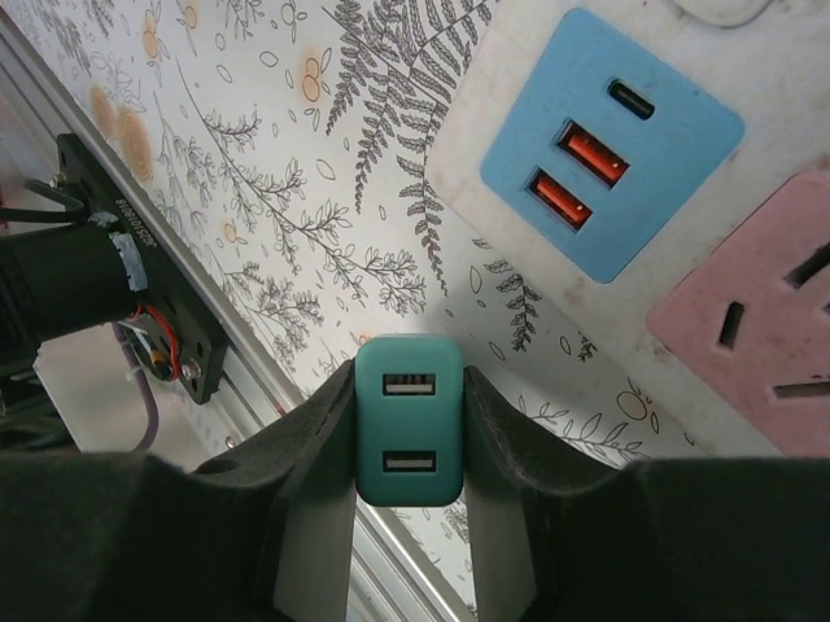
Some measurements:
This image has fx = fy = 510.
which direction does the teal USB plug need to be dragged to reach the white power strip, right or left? right
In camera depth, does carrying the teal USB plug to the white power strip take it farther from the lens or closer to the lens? closer
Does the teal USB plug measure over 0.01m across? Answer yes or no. yes
